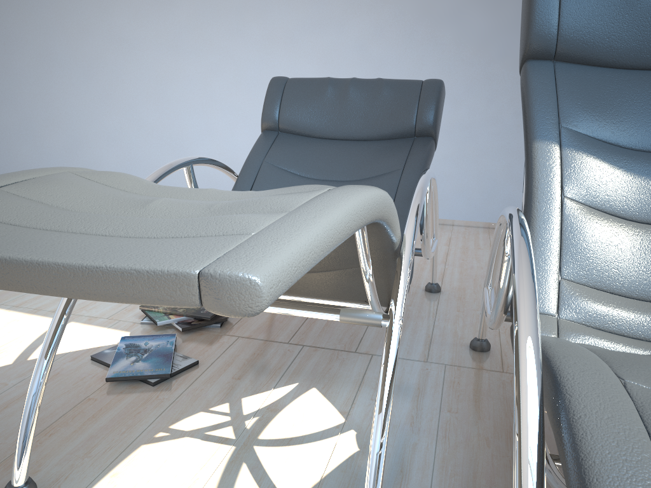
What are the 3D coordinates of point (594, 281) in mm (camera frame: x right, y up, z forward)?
(599, -84, 1257)

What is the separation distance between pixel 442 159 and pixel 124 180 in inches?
125

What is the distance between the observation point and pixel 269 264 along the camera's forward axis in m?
0.60

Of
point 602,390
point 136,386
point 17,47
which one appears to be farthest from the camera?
point 17,47

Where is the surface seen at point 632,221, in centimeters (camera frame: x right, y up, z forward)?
(72, 5, 132)

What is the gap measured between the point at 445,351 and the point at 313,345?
0.48 metres

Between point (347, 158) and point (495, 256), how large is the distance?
2.61 feet

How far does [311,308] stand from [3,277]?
655mm

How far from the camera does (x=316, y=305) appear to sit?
1.63 m

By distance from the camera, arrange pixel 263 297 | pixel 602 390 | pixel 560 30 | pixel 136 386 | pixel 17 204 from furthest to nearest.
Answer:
pixel 136 386, pixel 560 30, pixel 17 204, pixel 602 390, pixel 263 297

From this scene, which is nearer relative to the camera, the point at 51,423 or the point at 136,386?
the point at 51,423

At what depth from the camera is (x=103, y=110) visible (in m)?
4.59

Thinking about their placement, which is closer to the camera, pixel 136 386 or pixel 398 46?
pixel 136 386

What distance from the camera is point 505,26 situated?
12.1 feet

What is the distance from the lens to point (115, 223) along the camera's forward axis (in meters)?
0.78

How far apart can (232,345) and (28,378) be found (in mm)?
647

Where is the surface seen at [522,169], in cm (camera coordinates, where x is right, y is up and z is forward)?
(136, 51, 388)

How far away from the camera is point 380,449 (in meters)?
1.05

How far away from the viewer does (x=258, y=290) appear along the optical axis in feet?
1.86

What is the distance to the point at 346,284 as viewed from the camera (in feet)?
4.90

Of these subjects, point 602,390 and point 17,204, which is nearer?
point 602,390

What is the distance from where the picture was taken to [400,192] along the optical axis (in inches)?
75.5

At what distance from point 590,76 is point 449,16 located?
253 centimetres
